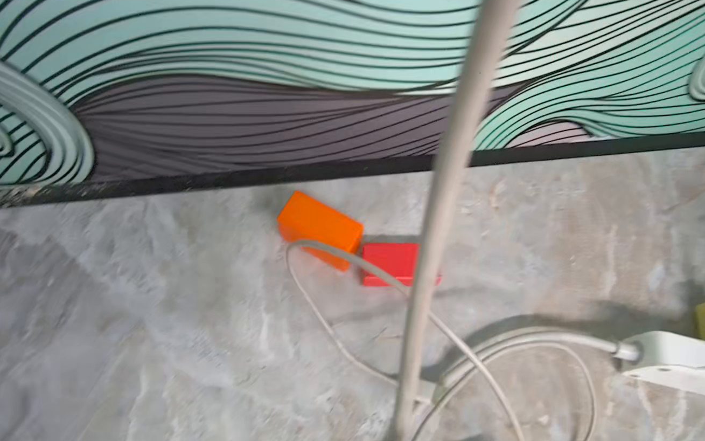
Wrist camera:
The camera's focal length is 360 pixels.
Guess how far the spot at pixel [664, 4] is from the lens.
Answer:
11.6 inches or so.
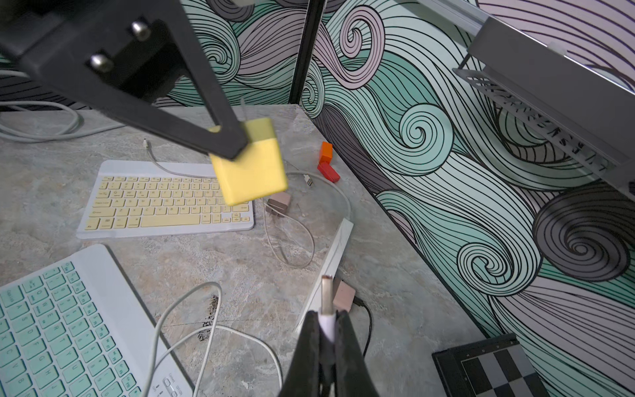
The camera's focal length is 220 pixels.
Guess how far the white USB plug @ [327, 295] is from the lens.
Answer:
3.5 inches or so.
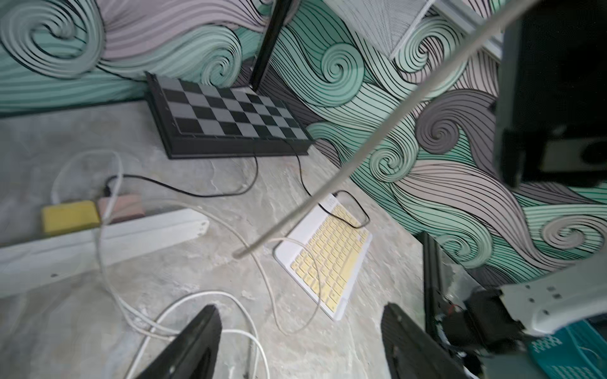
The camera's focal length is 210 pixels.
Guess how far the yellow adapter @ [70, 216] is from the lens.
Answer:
8.9 inches or so.
